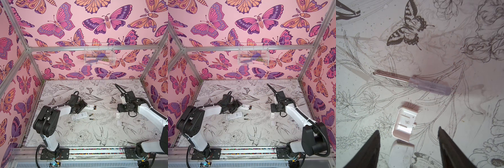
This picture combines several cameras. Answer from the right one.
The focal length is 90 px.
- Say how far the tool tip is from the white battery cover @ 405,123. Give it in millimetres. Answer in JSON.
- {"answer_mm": 92}
